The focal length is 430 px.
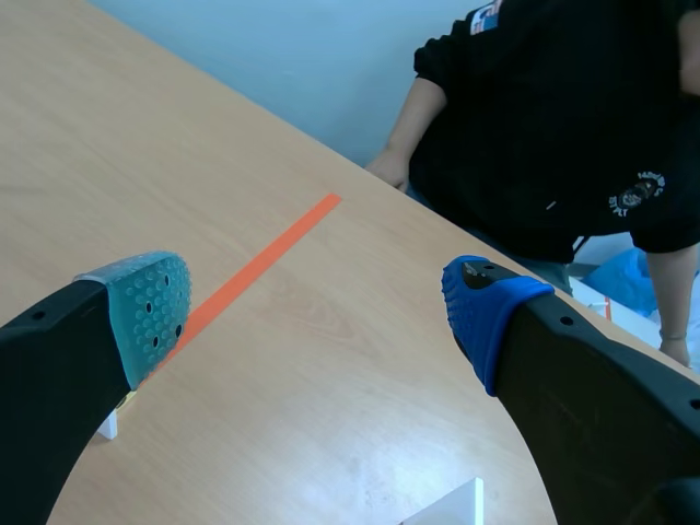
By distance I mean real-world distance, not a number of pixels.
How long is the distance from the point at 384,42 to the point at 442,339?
746 millimetres

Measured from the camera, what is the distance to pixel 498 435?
0.43 metres

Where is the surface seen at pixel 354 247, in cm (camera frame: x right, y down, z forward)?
(-0.3, -1.5, 54.0)

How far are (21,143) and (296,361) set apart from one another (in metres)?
0.40

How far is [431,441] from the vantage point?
39.9 cm

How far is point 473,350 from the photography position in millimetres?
114

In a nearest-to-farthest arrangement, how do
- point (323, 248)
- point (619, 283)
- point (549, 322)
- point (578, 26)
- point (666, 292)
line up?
1. point (549, 322)
2. point (323, 248)
3. point (578, 26)
4. point (666, 292)
5. point (619, 283)

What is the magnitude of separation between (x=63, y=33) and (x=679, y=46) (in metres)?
0.89

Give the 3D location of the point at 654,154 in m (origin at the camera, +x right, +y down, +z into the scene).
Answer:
(0.461, -0.163, 0.654)

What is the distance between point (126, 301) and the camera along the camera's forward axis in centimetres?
10.5

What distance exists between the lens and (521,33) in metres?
0.68

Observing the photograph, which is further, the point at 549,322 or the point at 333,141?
the point at 333,141

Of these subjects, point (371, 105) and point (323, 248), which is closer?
point (323, 248)

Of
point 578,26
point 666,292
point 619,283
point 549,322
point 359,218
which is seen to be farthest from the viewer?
point 619,283

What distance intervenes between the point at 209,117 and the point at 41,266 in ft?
1.06

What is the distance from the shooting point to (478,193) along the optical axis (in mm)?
814

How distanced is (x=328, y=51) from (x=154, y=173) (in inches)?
24.86

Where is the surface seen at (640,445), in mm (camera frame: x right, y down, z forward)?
(43, 28, 64)

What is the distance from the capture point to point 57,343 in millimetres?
84

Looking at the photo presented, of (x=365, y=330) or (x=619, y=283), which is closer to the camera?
(x=365, y=330)

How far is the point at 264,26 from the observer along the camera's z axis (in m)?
0.96

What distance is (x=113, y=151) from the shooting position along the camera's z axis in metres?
0.51

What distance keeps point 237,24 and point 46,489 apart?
42.01 inches
